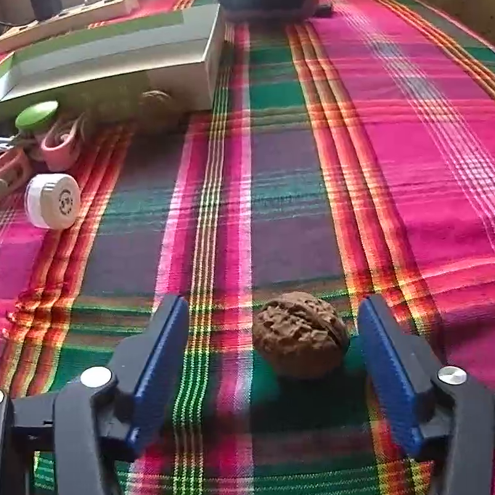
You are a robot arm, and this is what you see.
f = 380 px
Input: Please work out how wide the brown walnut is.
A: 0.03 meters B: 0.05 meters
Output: A
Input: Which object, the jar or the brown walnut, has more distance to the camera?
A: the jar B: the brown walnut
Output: A
